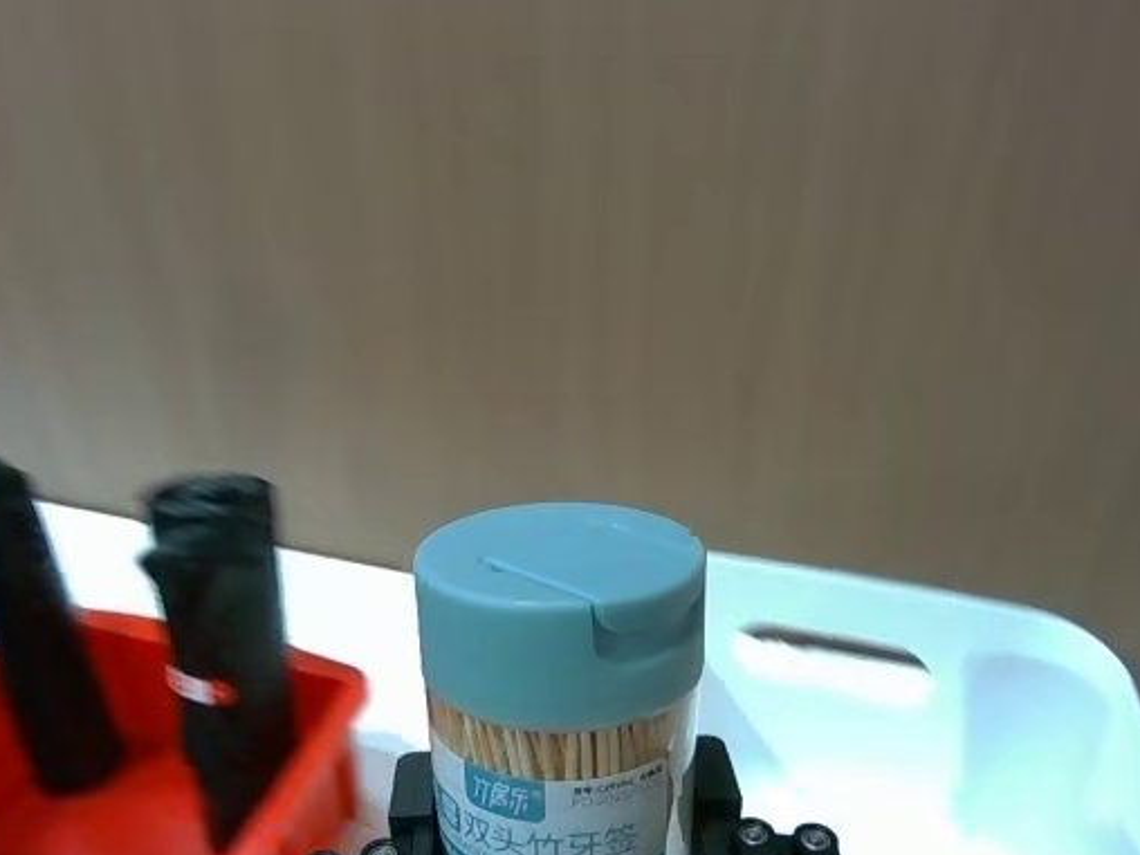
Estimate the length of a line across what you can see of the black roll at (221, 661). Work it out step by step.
Physical span ≈ 4.1 cm
Endpoints: (172, 666), (284, 655)
Apparent span = √((284 - 172)² + (666 - 655)²) = 113 px
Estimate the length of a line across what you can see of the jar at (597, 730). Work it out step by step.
Physical span ≈ 4.1 cm
Endpoints: (431, 744), (695, 722)
Apparent span = √((695 - 431)² + (744 - 722)²) = 265 px
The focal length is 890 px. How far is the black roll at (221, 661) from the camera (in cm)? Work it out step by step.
Distance = focal length · physical span / apparent span = 890 · 4.1 / 113 = 32.3 cm
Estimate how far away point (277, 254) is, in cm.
46.9
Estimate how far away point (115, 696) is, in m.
0.419
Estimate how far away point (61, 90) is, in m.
0.458
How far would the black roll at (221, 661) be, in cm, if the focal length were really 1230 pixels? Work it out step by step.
Distance = focal length · physical span / apparent span = 1230 · 4.1 / 113 = 44.6 cm
